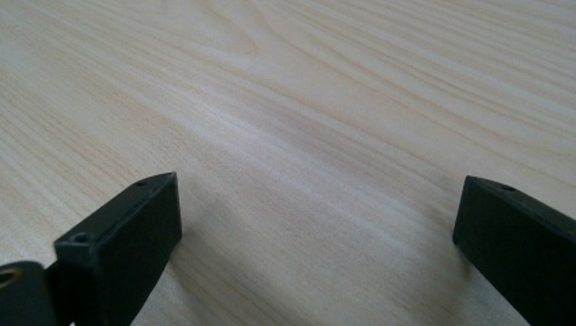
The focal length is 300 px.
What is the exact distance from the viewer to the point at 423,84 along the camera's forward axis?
0.424 feet

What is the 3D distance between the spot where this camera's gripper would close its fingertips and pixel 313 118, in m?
0.026

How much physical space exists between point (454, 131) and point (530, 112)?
0.117 feet

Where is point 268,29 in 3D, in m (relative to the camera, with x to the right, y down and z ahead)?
(-0.010, -0.066, 0.146)

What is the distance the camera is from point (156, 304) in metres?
0.089

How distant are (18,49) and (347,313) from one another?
0.600 ft

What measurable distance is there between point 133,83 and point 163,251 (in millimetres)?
87

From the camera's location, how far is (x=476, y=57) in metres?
0.137

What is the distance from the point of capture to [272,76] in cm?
13.2

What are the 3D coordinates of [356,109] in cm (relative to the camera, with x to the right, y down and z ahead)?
(2.9, -2.2, 12.3)

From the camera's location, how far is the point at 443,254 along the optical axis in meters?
0.095

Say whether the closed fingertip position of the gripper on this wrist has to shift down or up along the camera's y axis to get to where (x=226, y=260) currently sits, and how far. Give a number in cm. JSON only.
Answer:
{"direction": "down", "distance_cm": 2.5}

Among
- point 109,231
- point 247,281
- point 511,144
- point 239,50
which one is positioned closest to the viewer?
point 109,231

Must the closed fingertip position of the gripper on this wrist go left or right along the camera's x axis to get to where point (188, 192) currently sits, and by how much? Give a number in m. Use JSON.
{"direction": "left", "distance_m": 0.045}

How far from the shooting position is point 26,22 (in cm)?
14.8

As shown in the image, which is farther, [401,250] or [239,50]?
[239,50]

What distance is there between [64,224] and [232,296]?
0.209 feet

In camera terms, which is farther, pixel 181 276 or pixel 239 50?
pixel 239 50

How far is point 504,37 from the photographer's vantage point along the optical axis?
0.470ft

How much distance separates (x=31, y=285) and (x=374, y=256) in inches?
3.35

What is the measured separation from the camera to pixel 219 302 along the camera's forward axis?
3.51 inches

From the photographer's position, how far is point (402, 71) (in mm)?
133

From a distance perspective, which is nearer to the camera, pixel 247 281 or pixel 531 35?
pixel 247 281

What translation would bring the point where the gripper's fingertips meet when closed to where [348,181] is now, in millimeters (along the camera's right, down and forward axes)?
(13, 0, -4)

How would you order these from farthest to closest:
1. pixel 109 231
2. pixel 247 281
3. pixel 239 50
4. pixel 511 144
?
pixel 239 50, pixel 511 144, pixel 247 281, pixel 109 231

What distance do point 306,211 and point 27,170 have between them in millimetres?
105

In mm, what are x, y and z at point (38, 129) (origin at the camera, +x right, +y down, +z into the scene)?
(-100, -13, 118)
